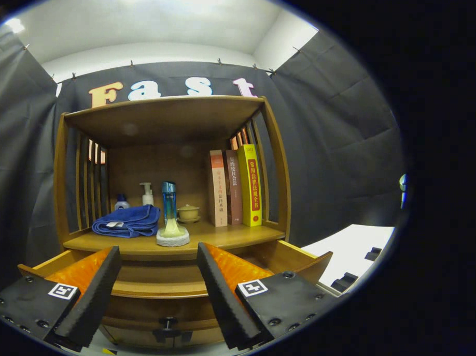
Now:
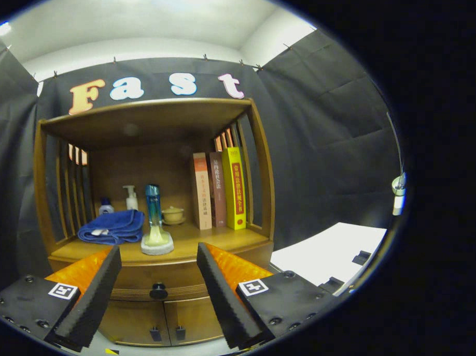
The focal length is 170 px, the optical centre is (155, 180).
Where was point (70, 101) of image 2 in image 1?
[89, 102]
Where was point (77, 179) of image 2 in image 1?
[95, 175]
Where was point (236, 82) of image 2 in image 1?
[250, 85]
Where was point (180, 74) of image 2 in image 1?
[196, 78]
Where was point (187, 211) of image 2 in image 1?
[203, 210]
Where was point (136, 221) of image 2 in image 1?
[151, 216]
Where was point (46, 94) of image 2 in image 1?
[65, 95]
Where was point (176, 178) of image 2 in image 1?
[193, 177]
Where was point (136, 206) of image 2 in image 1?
[152, 202]
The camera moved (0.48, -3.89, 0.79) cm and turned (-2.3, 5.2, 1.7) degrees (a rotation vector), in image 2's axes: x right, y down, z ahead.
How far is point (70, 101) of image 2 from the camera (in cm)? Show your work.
Match in image 1: (89, 102)
Lens distortion: too large to triangulate
Depth by eye ≈ 109.4 cm
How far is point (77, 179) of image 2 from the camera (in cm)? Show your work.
Match in image 1: (95, 175)
Lens distortion: too large to triangulate
Depth by eye ≈ 58.6 cm
